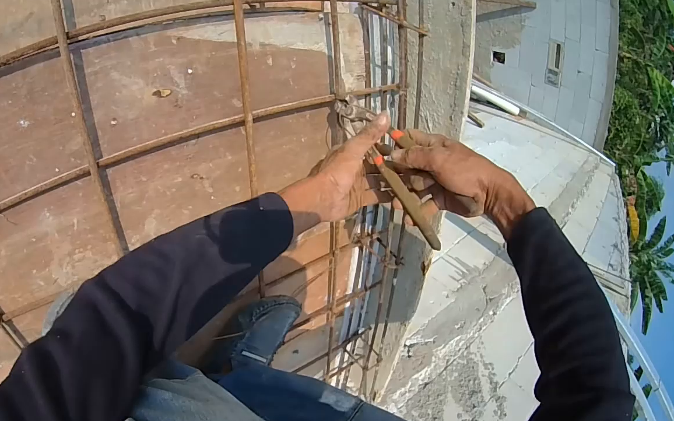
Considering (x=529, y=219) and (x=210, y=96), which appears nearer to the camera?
(x=529, y=219)

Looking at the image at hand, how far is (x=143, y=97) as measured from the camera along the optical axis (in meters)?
0.32

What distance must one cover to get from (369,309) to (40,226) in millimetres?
721

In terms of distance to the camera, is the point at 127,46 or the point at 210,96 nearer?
the point at 127,46

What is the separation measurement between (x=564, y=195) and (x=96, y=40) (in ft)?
9.91

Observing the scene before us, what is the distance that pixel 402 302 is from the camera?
73.9 cm

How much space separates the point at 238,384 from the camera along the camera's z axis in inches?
17.89

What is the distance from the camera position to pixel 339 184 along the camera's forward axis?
0.39 meters

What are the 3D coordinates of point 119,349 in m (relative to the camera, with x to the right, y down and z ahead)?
(-0.129, 0.085, 0.177)

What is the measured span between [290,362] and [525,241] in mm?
575

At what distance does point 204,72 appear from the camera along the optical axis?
35.4 centimetres

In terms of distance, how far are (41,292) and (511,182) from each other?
51.5 cm

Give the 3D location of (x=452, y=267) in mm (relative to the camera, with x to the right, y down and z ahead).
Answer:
(525, 239, 1534)

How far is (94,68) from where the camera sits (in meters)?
0.27

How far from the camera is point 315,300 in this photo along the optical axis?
2.226 ft

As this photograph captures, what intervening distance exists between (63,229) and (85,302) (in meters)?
0.15

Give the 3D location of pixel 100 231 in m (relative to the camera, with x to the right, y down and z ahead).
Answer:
(-0.255, 0.019, 0.328)

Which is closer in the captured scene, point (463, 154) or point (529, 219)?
point (529, 219)

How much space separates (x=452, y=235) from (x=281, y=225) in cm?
154.4

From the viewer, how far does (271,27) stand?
0.39 meters

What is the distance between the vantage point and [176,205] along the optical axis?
1.284 ft
